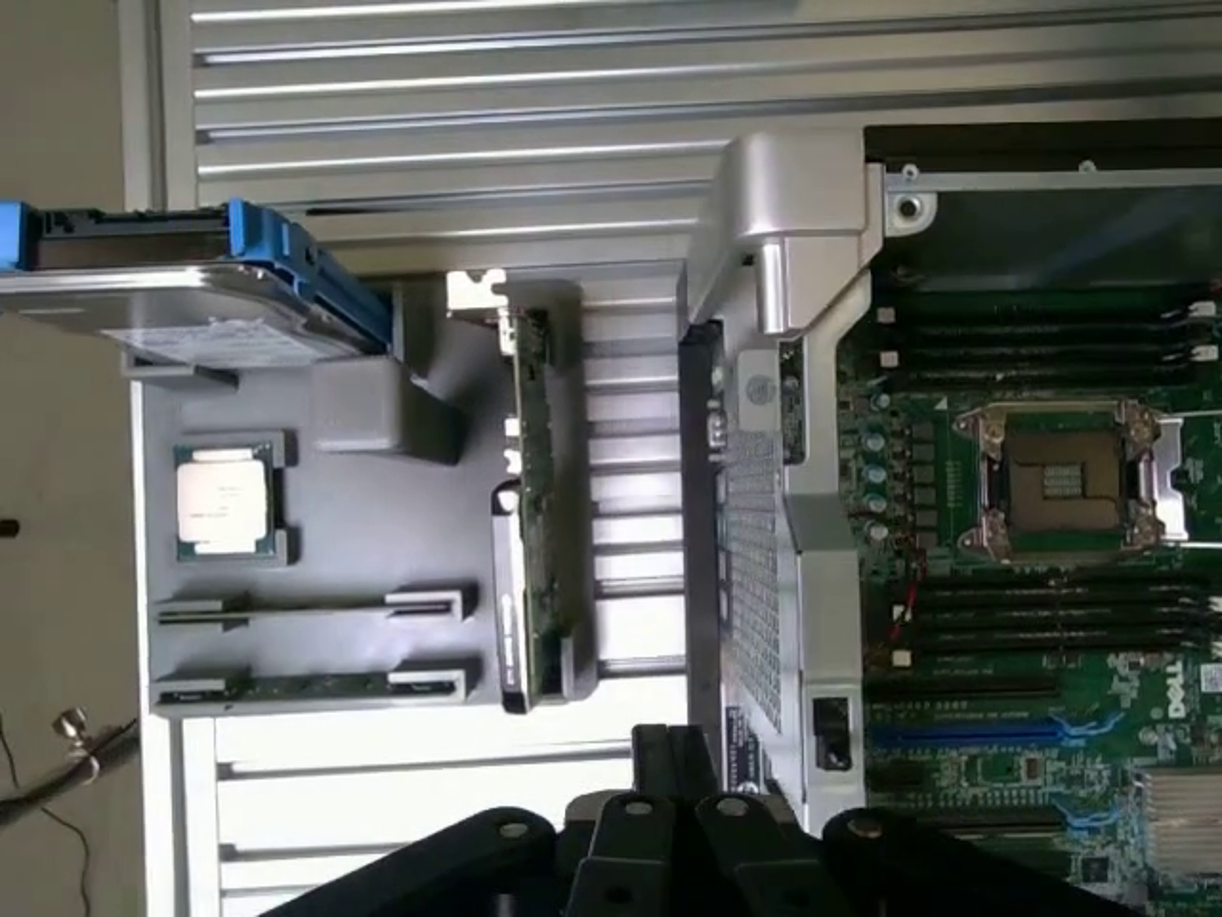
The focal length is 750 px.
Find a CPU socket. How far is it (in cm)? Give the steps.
Position in the image: (1075, 472)
Edge pixels: (980, 484), (1169, 477)
Span in pixels = sqrt((1169 - 980)**2 + (484 - 477)**2) = 189 px
Actual span ~ 8.5 cm
Depth = focal length * actual span / span in pixels = 750 * 8.5 / 189 = 33.7 cm
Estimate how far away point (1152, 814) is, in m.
0.345
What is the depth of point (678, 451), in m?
0.375
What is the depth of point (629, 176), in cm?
38.2
